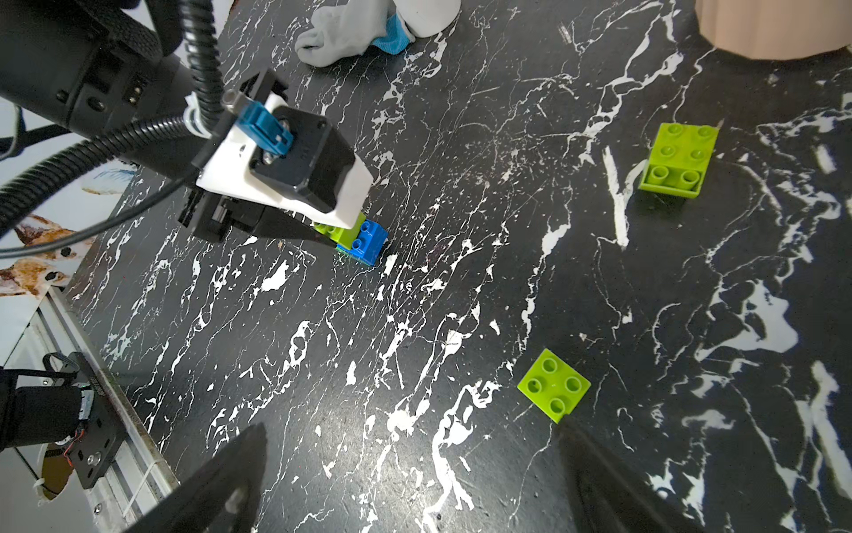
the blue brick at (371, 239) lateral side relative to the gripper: Left
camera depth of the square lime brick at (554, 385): 7.5 inches
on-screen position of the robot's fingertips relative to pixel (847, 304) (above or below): Below
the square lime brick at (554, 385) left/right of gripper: Right
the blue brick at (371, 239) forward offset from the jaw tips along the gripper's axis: 7.1 inches
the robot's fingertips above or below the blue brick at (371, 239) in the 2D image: Below
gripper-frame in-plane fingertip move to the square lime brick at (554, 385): Right 3.5 inches, down 2.3 inches
